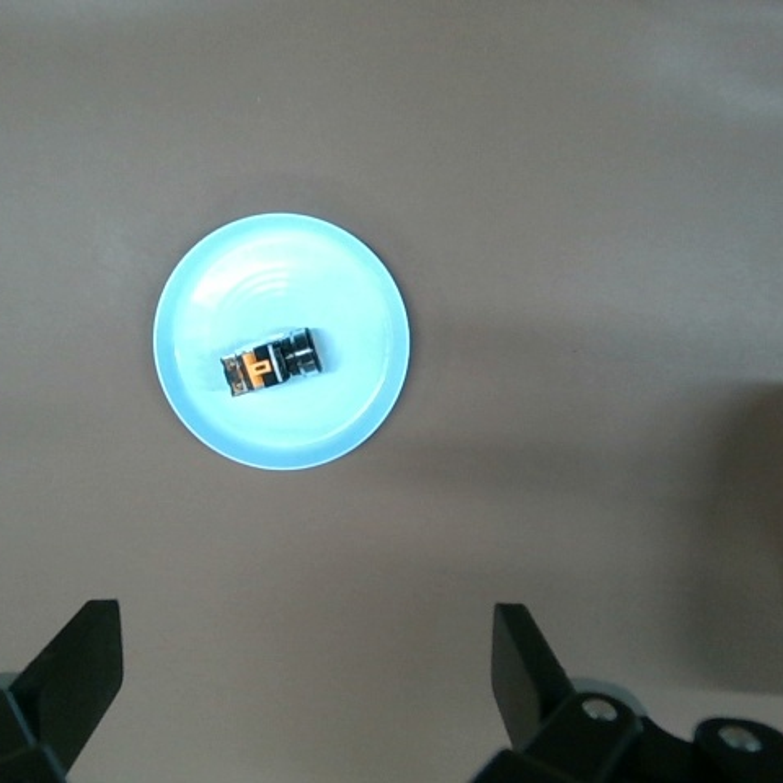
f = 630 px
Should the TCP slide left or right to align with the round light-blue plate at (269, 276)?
left
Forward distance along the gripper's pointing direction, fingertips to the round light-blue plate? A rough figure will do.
31 cm
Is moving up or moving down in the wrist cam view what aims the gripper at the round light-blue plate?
up
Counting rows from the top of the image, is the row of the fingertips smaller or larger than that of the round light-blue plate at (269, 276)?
larger
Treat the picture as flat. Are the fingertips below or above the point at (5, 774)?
above
